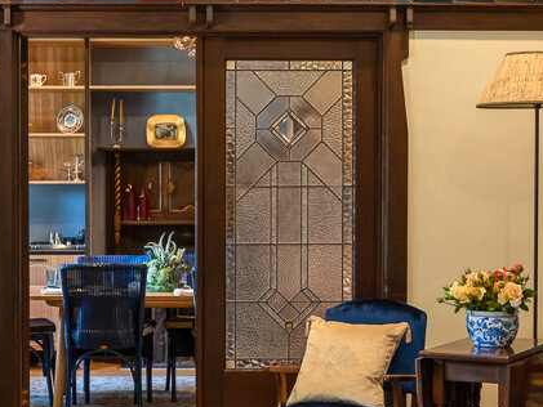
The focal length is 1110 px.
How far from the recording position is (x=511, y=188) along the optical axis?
5.76m

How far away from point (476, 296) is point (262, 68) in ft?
6.08

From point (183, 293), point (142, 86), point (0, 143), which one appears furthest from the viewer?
point (142, 86)

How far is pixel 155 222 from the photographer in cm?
935

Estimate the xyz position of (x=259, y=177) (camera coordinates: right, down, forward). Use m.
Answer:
(-0.06, -0.14, 5.75)

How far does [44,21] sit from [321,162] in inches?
62.5

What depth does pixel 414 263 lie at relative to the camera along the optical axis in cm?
571

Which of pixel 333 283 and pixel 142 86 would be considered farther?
pixel 142 86

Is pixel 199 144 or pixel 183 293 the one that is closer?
pixel 199 144

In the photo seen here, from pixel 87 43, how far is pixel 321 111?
12.4ft

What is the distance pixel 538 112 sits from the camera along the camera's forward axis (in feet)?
17.8

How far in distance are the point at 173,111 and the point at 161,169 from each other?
0.51m

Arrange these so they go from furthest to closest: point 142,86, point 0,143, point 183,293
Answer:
point 142,86 → point 183,293 → point 0,143

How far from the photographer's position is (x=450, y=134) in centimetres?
574

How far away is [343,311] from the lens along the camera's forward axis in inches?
204

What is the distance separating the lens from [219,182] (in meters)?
5.70

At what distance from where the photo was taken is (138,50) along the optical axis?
9369mm

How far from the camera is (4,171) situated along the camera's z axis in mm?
5412

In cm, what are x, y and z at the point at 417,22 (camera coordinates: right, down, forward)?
(73, -91, 571)

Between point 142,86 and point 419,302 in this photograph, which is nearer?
point 419,302

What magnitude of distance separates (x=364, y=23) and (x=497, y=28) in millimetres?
676

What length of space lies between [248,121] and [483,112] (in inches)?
46.7

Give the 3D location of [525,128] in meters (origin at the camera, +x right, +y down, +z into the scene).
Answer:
(1.28, -0.38, 5.77)
